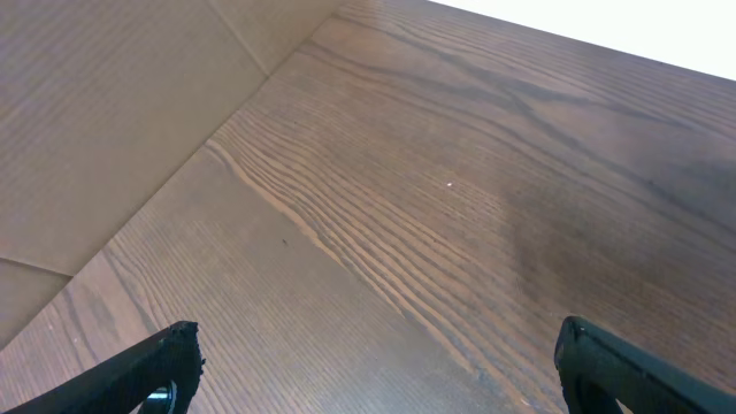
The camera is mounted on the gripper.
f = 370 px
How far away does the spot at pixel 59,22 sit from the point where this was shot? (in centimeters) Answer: It's 36.7 cm away.
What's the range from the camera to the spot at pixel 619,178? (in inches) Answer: 12.9 in or so.
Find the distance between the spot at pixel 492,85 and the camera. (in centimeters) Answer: 41.5 cm, roughly.
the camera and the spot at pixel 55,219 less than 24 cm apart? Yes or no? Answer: no
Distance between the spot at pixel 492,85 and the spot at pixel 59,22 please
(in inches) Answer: Somewhere around 17.7 in.
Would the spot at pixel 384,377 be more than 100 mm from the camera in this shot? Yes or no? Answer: yes
